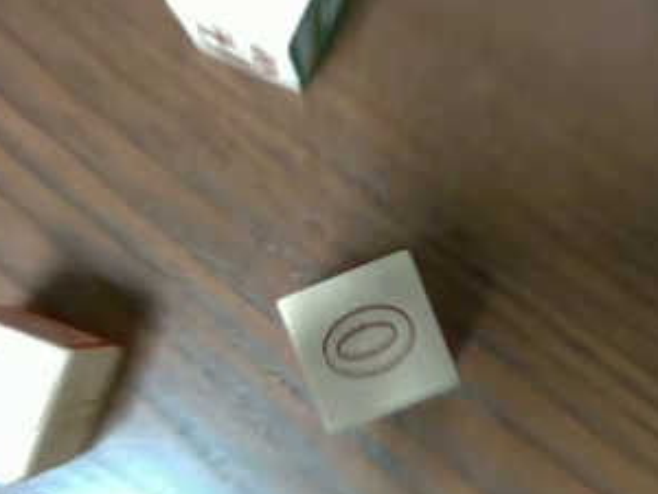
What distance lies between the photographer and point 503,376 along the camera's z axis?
17.1cm

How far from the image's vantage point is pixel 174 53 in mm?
186

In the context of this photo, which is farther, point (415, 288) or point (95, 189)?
point (95, 189)

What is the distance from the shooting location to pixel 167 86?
18.5 cm

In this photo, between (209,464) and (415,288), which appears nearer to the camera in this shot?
(415,288)

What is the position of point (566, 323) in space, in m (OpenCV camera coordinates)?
(0.059, 0.019, 0.170)

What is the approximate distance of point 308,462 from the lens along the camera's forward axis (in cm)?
17.3

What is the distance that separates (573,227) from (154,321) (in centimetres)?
10.6

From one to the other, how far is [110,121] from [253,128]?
0.118 feet

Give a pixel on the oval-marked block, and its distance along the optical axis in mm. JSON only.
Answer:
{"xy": [371, 339], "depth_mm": 146}

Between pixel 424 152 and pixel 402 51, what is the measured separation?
0.086ft

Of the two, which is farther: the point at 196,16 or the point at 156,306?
the point at 156,306

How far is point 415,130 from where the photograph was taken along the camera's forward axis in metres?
0.18

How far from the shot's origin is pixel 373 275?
0.15 m

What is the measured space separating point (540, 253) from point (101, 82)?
0.386 feet

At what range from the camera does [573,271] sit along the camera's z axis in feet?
0.56

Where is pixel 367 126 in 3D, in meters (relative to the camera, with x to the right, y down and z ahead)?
(0.010, -0.030, 0.180)

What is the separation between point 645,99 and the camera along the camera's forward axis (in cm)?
17.4
